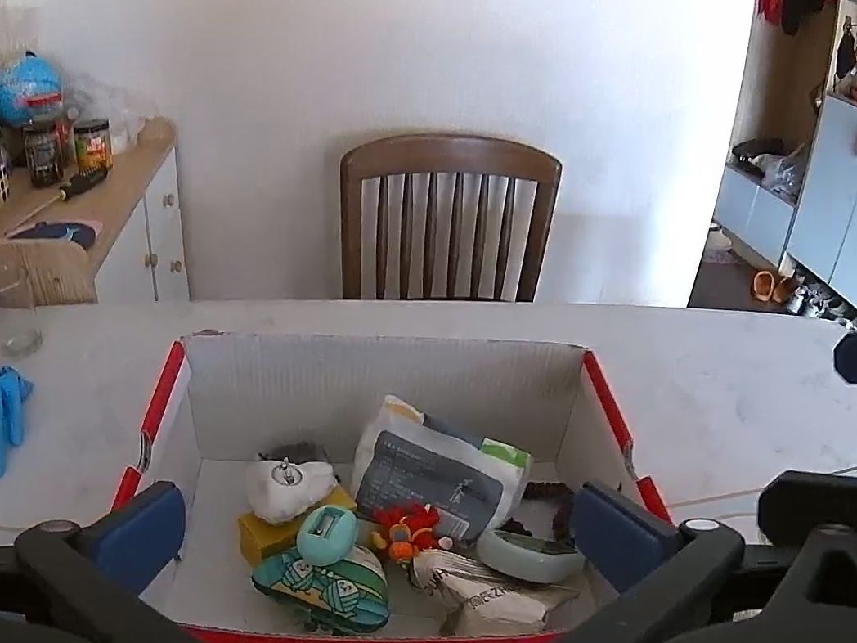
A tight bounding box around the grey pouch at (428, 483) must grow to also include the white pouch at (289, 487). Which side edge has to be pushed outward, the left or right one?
left

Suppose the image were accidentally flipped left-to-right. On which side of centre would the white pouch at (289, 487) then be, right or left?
right

